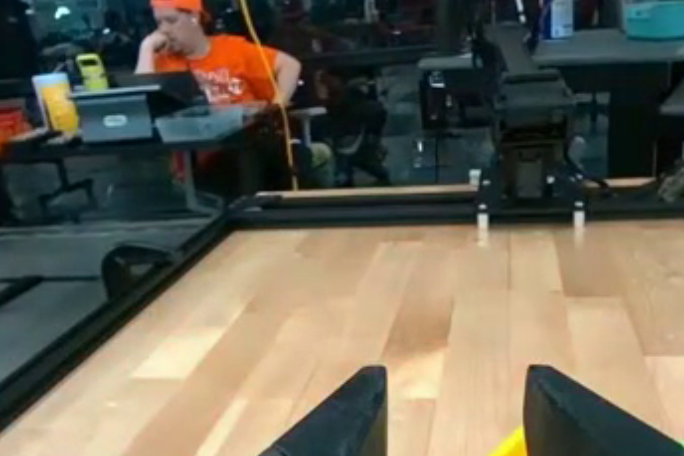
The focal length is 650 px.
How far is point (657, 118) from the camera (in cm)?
103.1
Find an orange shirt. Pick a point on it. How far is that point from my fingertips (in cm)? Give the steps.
Where the fingertips would meet: at (452, 391), depth ≈ 11.0 cm
Orange shirt: at (231, 72), depth ≈ 269.9 cm
Forward = object depth - fingertip depth = 269.9 - 11.0 = 258.9 cm
Right of the fingertips ≈ -68.8 cm
Down from the fingertips ≈ -88.2 cm
Straight-line distance = √(forward² + right² + down²) = √(258.9² + (-68.8)² + (-88.2)²) = 282.0 cm
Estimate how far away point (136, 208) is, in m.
3.933
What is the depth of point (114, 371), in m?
0.500
